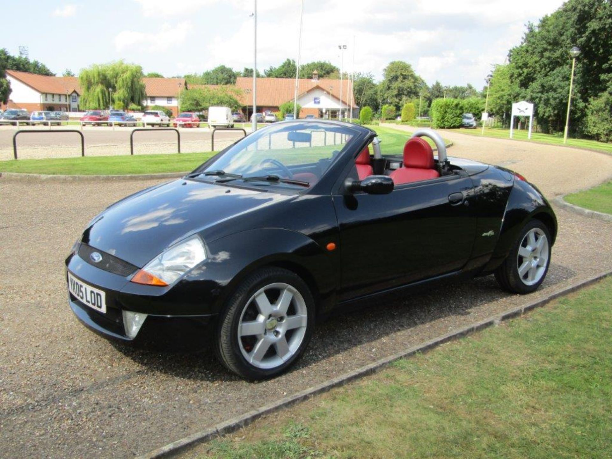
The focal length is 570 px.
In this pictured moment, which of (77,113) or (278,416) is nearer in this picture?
(278,416)

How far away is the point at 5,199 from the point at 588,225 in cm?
998

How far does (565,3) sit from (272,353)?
54155 mm

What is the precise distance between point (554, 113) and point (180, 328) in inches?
2220

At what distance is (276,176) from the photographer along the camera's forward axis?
14.1 feet

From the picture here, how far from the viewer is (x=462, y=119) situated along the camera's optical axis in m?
63.5

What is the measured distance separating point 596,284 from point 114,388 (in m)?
4.68

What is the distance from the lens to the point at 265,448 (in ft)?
9.13

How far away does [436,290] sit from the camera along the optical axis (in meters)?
5.57

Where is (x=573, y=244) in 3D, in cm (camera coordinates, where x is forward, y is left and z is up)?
(776, -364, -20)

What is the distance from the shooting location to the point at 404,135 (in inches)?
1438

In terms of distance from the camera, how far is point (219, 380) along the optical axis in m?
3.56

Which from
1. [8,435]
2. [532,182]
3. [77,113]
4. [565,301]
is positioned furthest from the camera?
[77,113]

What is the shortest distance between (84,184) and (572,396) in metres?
11.0

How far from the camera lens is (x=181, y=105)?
79.6 m

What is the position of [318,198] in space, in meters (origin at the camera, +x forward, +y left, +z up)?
(3.90, -0.09, 0.22)

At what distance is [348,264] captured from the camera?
12.9 feet

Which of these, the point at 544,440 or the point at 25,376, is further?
the point at 25,376

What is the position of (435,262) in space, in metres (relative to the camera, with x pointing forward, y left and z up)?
(4.59, -1.05, -0.26)

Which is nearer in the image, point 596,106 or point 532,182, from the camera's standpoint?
point 532,182

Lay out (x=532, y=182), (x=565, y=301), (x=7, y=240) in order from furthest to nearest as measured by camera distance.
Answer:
(x=532, y=182), (x=7, y=240), (x=565, y=301)

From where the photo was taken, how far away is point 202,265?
3.27 meters

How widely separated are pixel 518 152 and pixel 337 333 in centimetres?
2270
